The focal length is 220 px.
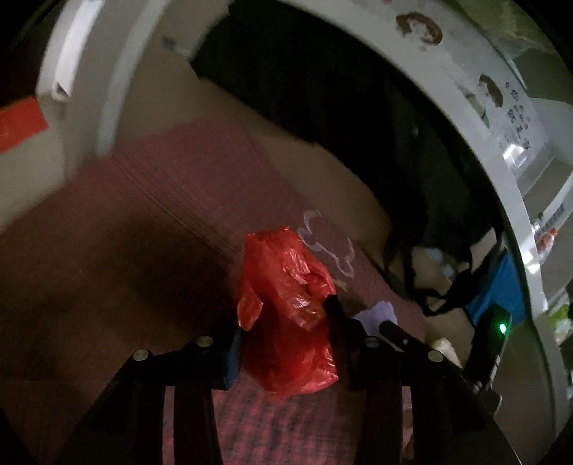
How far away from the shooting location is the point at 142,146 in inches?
8.48

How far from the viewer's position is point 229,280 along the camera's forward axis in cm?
19.5

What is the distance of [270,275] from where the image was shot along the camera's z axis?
0.341 ft

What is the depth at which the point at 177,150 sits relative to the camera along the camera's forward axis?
25.0 cm

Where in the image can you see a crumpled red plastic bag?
(287, 308)

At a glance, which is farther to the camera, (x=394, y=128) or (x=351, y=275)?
(x=351, y=275)

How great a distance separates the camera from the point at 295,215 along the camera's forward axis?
0.335m

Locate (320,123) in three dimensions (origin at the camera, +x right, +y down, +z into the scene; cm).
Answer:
(5.1, -18.0, 30.1)

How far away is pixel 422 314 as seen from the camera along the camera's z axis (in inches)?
16.23

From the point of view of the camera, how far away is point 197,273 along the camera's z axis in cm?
18.0

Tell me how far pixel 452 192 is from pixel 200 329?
38.7cm

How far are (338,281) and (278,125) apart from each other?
26.3 cm

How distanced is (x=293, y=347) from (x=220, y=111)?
400mm

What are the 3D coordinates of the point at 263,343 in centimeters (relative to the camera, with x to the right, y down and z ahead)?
(-1.2, 5.1, 10.1)

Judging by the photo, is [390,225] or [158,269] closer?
[158,269]

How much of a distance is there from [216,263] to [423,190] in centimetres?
30.3

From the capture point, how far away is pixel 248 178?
31.1 cm

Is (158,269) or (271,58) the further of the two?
(271,58)
